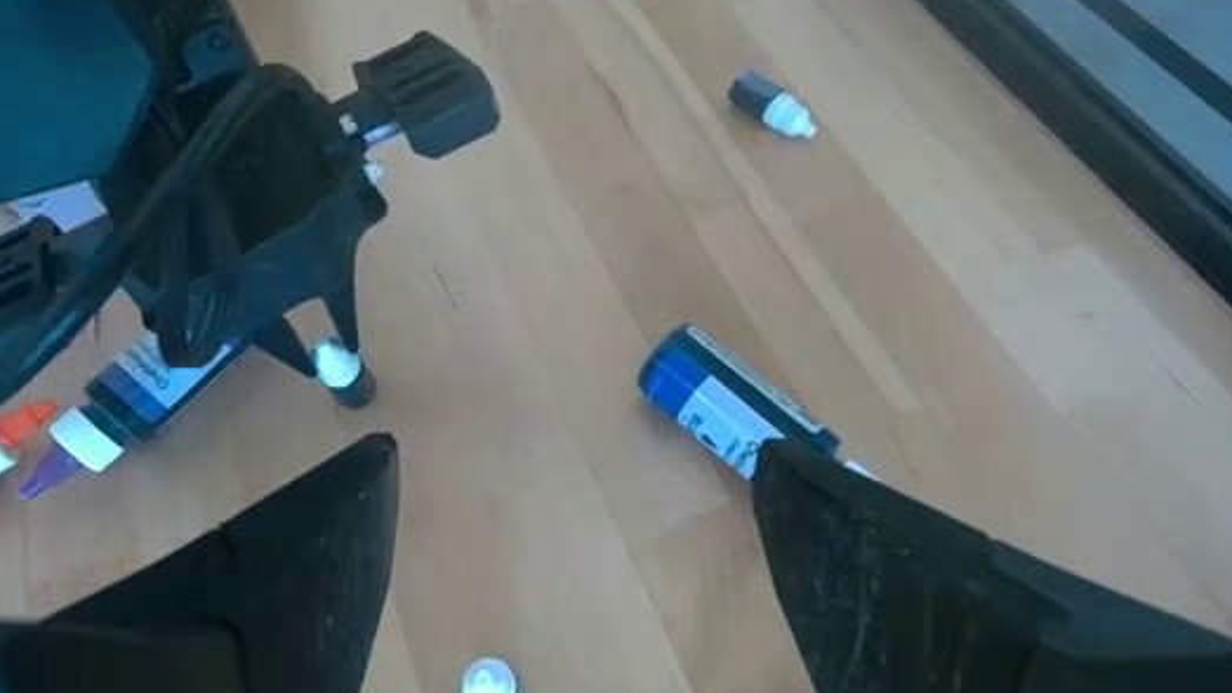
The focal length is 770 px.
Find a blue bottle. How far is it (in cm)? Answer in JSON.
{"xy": [722, 413], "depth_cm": 29.4}
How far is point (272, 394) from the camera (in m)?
0.348
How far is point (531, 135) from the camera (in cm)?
41.1
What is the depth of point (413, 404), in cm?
34.0
